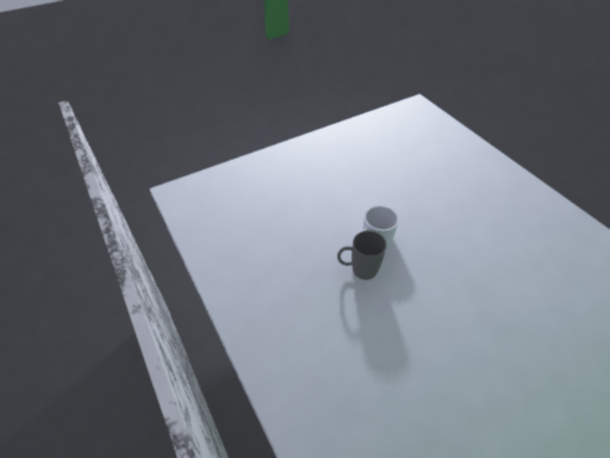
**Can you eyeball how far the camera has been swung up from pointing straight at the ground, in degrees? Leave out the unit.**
41

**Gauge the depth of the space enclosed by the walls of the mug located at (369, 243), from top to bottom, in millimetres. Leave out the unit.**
110

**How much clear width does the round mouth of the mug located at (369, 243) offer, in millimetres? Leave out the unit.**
81

